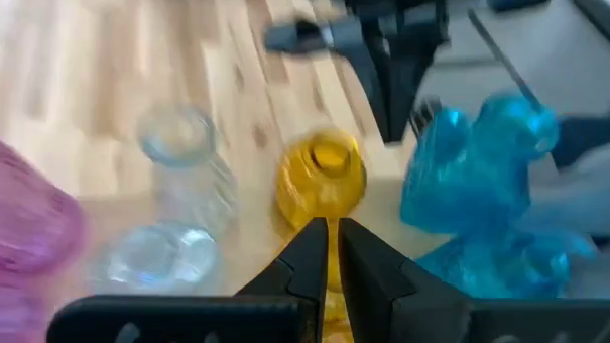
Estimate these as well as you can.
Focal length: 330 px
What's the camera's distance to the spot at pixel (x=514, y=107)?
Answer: It's about 7.8 in away.
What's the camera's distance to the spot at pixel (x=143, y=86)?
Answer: It's about 19.7 in away.
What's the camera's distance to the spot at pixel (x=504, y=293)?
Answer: It's about 7.0 in away.
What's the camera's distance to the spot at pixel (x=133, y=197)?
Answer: It's about 10.3 in away.
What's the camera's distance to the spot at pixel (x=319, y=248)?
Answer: It's about 3.1 in away.
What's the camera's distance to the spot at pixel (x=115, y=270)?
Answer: It's about 6.6 in away.
